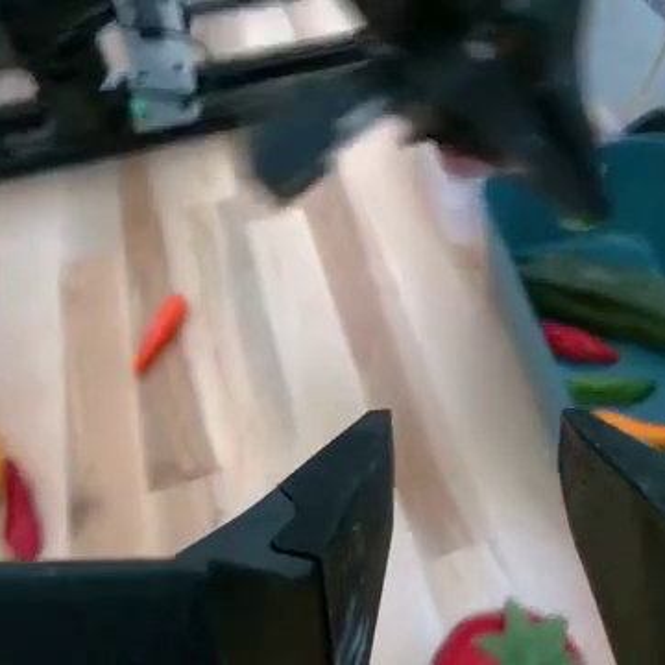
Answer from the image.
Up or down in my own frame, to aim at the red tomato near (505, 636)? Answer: Down.
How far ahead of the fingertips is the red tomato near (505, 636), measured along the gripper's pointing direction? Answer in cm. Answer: 8.8 cm.
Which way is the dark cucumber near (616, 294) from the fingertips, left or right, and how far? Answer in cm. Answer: Right 10.7 cm.
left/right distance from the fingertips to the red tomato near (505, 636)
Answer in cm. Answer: Right 2.3 cm.
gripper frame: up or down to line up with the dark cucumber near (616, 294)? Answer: Down.
